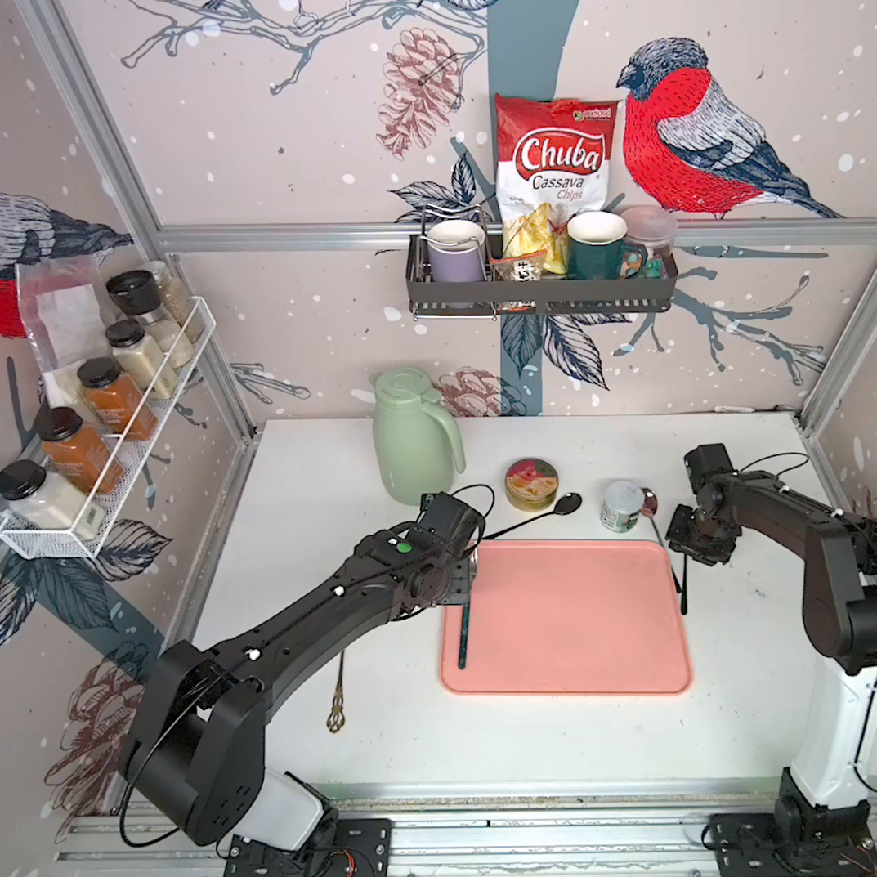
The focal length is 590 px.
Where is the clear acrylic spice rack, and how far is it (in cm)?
(73, 525), 63.2 cm
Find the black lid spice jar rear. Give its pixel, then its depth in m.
(136, 292), 0.798 m
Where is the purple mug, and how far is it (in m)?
(455, 247), 0.805 m
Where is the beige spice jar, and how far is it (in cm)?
(138, 355), 77.1 cm
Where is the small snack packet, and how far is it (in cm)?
(530, 266), 85.9 cm
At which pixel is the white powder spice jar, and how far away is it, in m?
(33, 496), 0.606 m
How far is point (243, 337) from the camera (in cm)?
110.1
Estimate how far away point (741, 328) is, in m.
1.155
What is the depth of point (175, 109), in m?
0.816
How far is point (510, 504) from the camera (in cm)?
110.3
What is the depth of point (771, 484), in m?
0.741
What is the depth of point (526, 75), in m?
0.821
